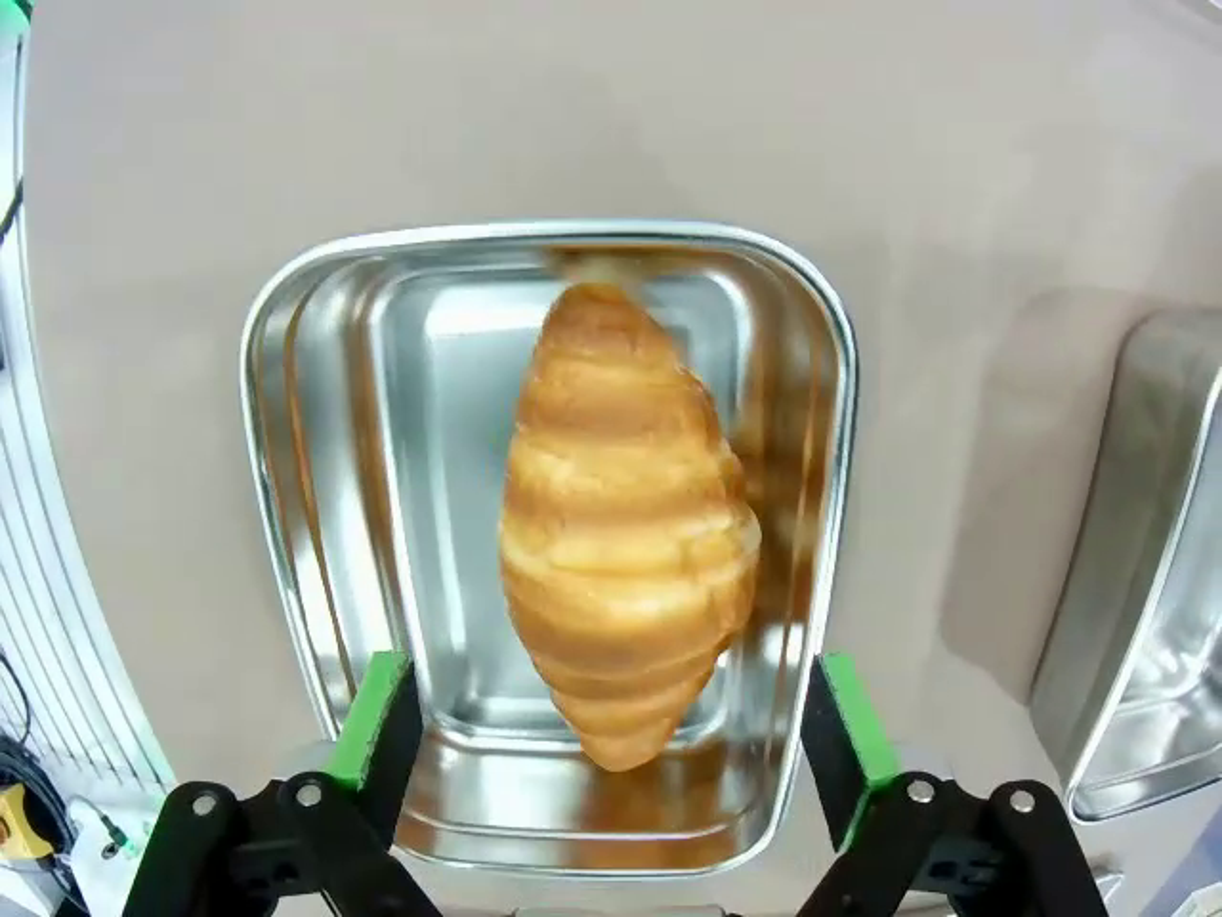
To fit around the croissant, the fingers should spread 6.3 centimetres.
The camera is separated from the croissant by 15.5 centimetres.
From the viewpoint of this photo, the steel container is 15.9 centimetres away.
